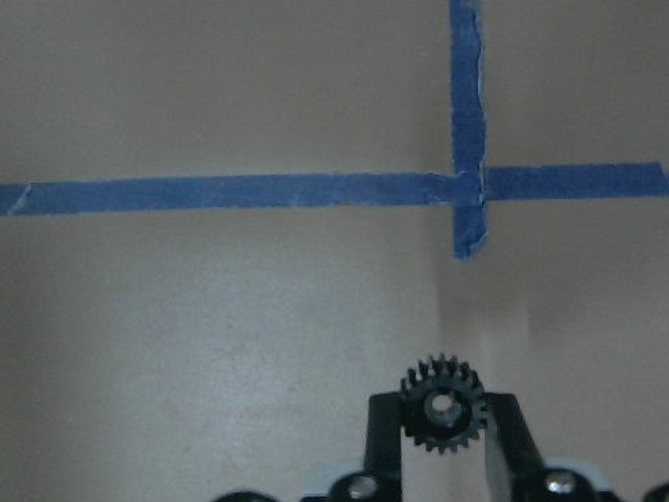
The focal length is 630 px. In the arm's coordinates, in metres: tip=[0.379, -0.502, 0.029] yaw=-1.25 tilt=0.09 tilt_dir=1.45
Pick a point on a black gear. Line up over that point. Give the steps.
Black gear: at (444, 410)
Spot straight below the gripper: (441, 433)
Gap right in the picture: about 0.002 m
Gap up in the picture: about 0.008 m
Picture right, in the arm's axes = (cos(yaw), sin(yaw)) = (cos(-1.25), sin(-1.25)) = (0.315, -0.949)
Picture up, in the arm's axes = (-sin(yaw), cos(yaw)) = (0.949, 0.315)
Move = gap right * picture right + gap up * picture up = 0.002 * (0.315, -0.949) + 0.008 * (0.949, 0.315) = (0.008, 0.001) m
Goal = tip + move = (0.379, -0.502) + (0.008, 0.001) = (0.387, -0.501) m
Distance to move = sqrt(0.008^2 + 0.001^2) = 0.008 m
Lined up already (within 0.02 m)? 0.008 < 0.02, so yes
